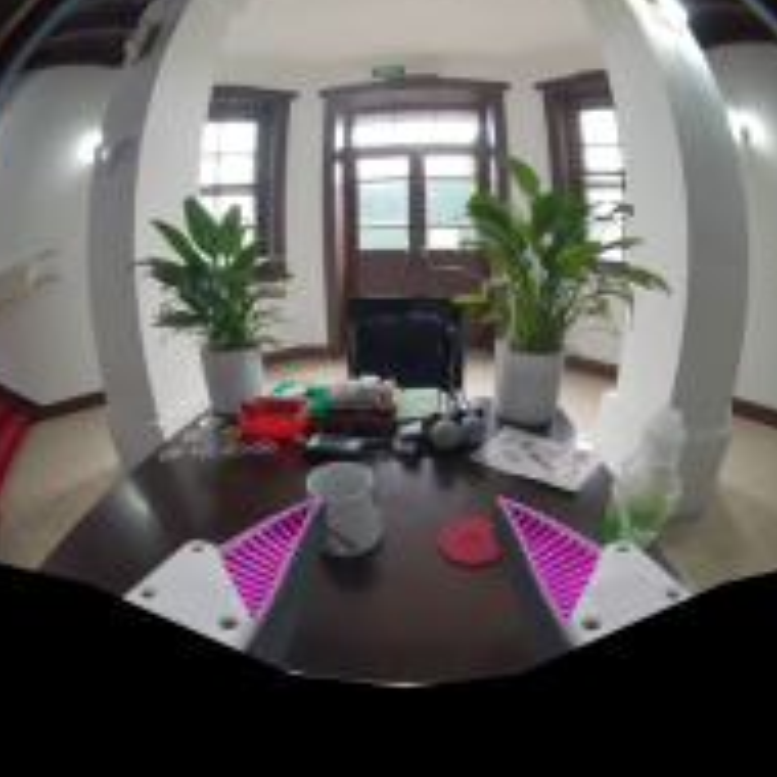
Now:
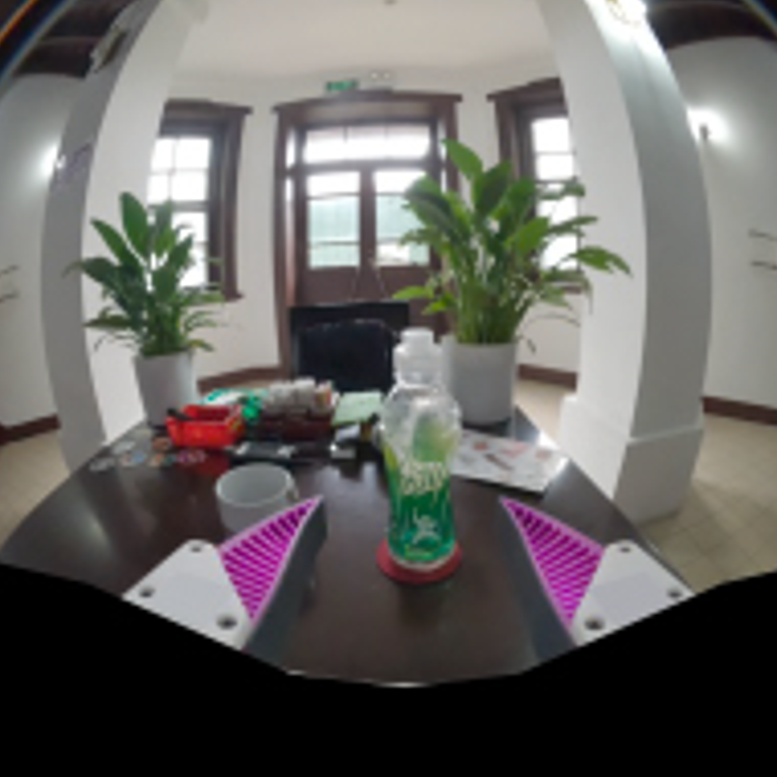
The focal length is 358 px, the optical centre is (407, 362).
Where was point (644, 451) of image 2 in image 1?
[674, 453]
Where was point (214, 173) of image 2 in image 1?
[262, 157]
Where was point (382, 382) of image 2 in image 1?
[438, 377]
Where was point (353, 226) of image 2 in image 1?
[403, 210]
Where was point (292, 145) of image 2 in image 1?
[340, 129]
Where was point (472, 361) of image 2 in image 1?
[523, 368]
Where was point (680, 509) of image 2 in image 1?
[702, 511]
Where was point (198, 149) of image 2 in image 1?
[244, 132]
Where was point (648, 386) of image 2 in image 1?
[682, 391]
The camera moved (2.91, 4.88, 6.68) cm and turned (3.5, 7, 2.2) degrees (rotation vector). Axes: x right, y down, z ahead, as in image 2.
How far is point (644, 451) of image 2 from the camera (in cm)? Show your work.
Same point in image 1: (674, 453)
Lens distortion: too large to triangulate
Estimated depth ≈ 107.5 cm
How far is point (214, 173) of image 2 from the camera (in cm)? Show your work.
Same point in image 1: (262, 157)
Lens distortion: too large to triangulate
Estimated depth ≈ 292.0 cm
